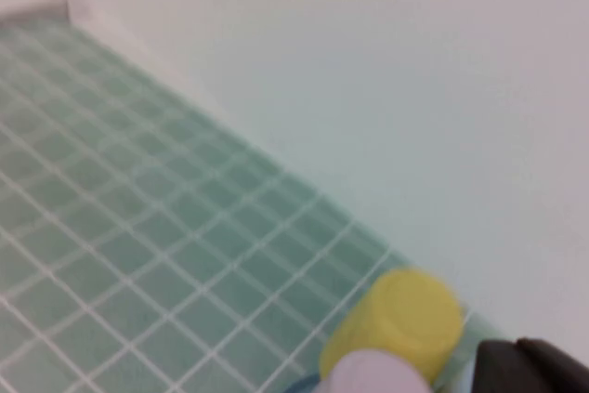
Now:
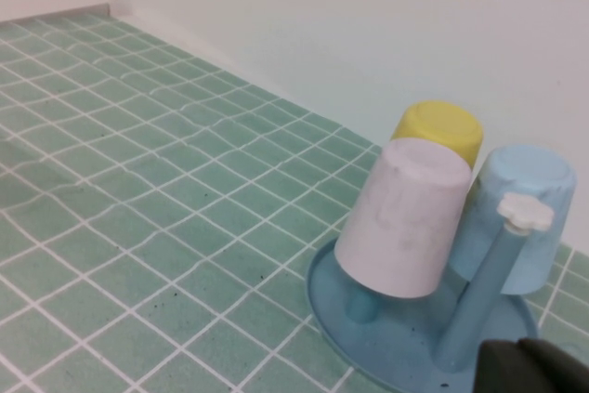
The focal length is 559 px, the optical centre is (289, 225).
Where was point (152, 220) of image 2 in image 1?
[74, 361]
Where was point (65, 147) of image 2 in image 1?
out of view
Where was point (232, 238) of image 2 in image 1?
[168, 386]
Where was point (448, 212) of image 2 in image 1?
out of view
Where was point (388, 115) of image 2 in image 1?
[370, 197]
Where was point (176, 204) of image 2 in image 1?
[106, 333]
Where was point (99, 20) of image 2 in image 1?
[54, 27]
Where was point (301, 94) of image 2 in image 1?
[275, 150]
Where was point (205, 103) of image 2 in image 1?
[163, 161]
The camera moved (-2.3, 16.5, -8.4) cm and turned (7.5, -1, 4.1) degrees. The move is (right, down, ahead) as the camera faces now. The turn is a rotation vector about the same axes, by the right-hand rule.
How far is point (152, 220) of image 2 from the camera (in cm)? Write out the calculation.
In image 1: (74, 361)
Lens distortion: small
With the camera's turn undone = (74, 361) rotated by (-7.5, 1, -4.1) degrees = (89, 456)
Parallax in y = 456 − 220 = 236 px
Pixels from centre = 456 − 225 = 231 px
Depth = (focal length × move down − pixels from centre × move ahead) / parallax = (559 × 16.5 − 231 × (-8.4)) / 236 = (9223.5 − (-1940.4)) / 236 = 11163.9 / 236 = 47.3 cm
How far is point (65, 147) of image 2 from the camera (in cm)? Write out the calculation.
In image 1: out of view, so can't triangulate
Depth by eye ≈ 54.0 cm
